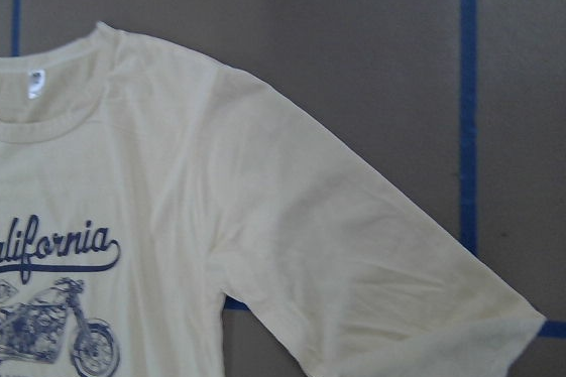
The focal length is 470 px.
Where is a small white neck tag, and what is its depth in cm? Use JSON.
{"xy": [35, 76], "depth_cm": 44.3}
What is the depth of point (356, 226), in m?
0.329
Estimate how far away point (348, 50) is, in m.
0.337
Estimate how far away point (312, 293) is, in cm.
33.7
